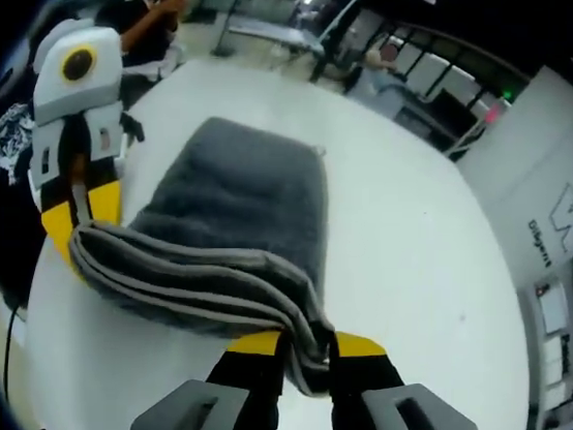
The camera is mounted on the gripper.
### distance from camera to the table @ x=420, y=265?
roughly 29 cm

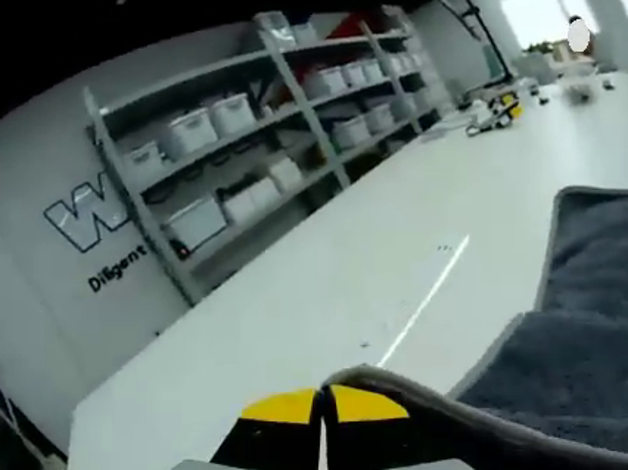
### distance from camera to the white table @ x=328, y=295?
roughly 49 cm

